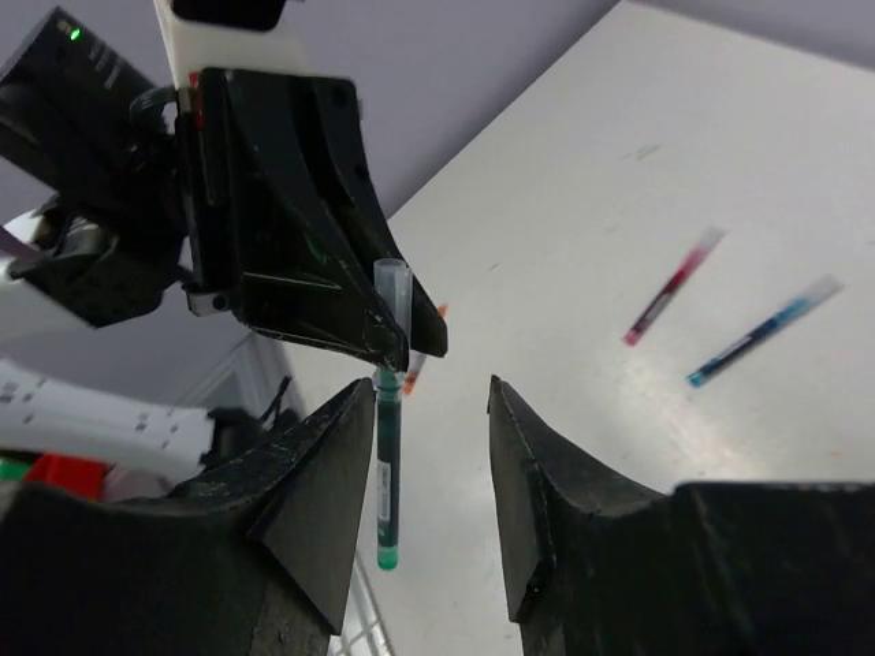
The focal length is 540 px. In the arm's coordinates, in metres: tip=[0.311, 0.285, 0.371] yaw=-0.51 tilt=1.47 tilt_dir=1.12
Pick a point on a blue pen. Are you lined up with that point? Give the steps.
Blue pen: at (827, 286)
Where the gripper would land, going straight down: (686, 571)
Error right in the image ≈ 0.159 m
Error up in the image ≈ 0.206 m
Image right, in the arm's axes = (cos(yaw), sin(yaw)) = (cos(-0.51), sin(-0.51)) = (0.873, -0.488)
Image up, in the arm's axes = (-sin(yaw), cos(yaw)) = (0.488, 0.873)
Move = error right * image right + error up * image up = 0.159 * (0.873, -0.488) + 0.206 * (0.488, 0.873) = (0.239, 0.102) m
New position = tip + move = (0.311, 0.285) + (0.239, 0.102) = (0.550, 0.387) m
Length of the move = sqrt(0.239^2 + 0.102^2) = 0.260 m
Lined up (within 0.02 m)? 0.260 >= 0.02, so no
